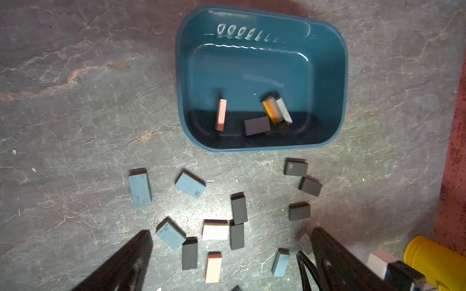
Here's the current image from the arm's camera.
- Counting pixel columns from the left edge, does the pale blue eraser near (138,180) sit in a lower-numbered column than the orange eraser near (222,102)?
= yes
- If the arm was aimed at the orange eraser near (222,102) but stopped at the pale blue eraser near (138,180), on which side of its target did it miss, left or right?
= left
